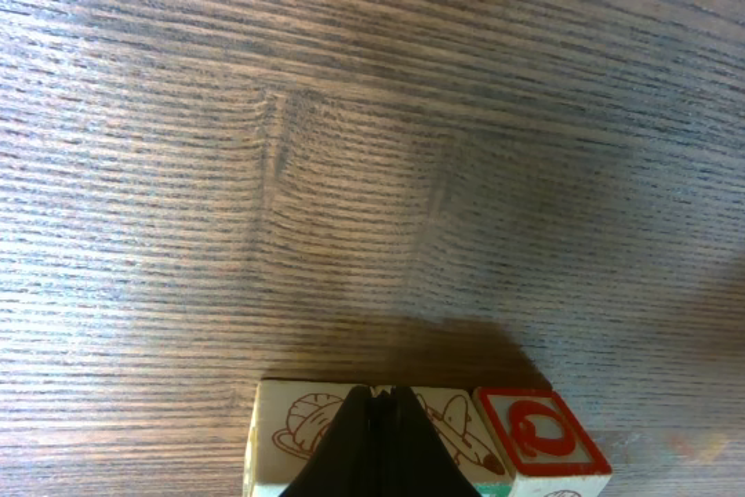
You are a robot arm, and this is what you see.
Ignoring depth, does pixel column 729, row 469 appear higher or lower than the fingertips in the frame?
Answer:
Lower.
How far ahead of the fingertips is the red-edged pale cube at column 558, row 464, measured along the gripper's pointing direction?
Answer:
0.6 centimetres.
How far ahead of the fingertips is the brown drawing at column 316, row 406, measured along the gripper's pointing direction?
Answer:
1.1 centimetres.
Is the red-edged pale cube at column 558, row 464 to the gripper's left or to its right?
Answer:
Right.
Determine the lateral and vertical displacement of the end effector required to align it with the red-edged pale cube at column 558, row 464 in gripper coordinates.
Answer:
4.4 centimetres right, then 2.5 centimetres down.
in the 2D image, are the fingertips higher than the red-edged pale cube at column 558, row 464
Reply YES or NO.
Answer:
YES.
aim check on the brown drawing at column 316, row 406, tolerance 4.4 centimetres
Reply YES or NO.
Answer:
YES.
